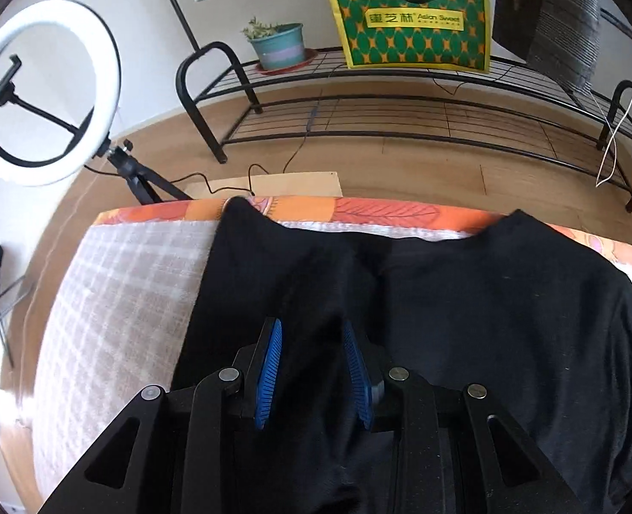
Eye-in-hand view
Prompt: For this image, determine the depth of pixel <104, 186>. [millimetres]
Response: 1048 mm.

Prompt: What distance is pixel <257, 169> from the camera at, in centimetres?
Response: 72 cm.

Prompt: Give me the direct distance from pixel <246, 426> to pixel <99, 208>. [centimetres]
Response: 138 cm.

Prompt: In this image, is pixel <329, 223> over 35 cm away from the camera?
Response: No.

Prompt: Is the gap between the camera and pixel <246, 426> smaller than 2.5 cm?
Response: No.

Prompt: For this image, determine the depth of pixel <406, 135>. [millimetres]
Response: 621 mm.

